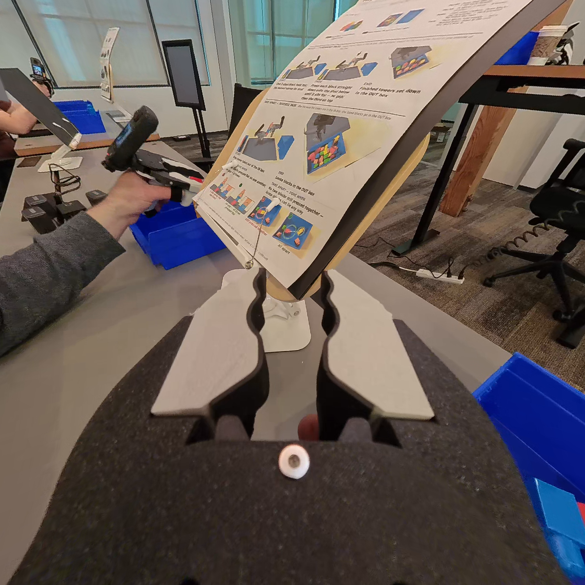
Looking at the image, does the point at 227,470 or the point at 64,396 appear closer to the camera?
the point at 227,470

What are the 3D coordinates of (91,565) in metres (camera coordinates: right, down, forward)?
(-0.030, 0.041, 0.037)

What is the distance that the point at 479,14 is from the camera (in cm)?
24.5

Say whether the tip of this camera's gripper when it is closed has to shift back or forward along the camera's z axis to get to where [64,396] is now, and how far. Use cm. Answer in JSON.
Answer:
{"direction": "forward", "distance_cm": 20.3}

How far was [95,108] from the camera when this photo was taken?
3714 mm

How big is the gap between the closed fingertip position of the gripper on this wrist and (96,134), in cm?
221.3

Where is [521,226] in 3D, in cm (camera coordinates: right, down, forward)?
(210.4, -60.3, 225.2)

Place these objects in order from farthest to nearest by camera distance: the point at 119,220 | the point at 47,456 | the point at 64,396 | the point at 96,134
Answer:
1. the point at 96,134
2. the point at 119,220
3. the point at 64,396
4. the point at 47,456

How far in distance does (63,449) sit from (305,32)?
681.1cm

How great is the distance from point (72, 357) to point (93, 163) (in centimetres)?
137.2

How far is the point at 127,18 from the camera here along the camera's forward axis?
349.3 cm

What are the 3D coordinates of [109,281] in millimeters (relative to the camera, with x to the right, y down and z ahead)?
(-397, -25, 532)

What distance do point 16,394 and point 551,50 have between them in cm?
198.8

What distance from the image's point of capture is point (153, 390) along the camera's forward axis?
2.59 inches

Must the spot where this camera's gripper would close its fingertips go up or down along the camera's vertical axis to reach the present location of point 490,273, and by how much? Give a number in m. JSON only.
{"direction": "up", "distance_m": 0.127}

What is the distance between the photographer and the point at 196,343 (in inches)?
3.17

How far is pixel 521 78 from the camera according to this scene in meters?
1.05

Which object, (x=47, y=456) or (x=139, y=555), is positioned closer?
(x=139, y=555)

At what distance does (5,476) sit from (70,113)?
7.164ft

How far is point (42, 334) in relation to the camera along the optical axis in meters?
0.43

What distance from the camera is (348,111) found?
276 mm

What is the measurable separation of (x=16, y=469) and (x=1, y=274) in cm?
29.0

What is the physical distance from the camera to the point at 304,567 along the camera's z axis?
0.04 metres

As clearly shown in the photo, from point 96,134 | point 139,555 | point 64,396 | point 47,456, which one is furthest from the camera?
point 96,134

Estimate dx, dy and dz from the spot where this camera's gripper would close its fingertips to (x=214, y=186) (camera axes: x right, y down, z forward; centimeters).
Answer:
(-13.0, -16.5, 26.5)

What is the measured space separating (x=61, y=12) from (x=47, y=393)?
5369 millimetres
